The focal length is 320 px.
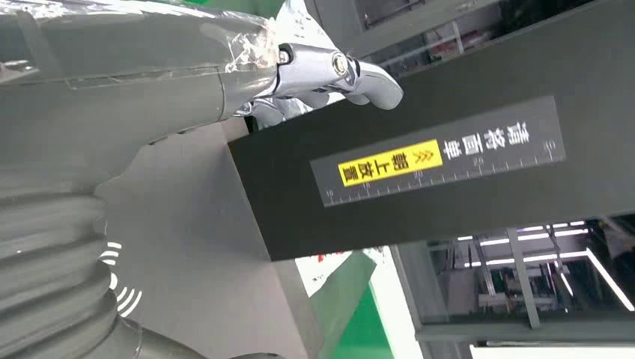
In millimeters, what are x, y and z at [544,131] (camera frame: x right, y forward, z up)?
(159, 225, 36)

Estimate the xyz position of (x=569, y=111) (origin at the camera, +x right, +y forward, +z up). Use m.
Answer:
(0.170, 0.217, 0.048)

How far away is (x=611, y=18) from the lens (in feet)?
0.647

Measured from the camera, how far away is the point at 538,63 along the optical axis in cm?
21.7

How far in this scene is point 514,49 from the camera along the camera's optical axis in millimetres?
220

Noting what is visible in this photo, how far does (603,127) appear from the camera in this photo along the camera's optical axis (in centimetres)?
21.2

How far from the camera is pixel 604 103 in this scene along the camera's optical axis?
20.9 cm

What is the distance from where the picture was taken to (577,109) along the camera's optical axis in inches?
8.46

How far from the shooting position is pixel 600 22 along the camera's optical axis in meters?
0.200

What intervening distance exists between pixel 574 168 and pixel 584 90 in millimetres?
53

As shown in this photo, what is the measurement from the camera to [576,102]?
0.703 ft

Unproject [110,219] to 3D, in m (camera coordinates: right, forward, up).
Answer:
(-0.145, 0.222, -0.026)

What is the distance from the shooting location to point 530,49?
21.7 centimetres
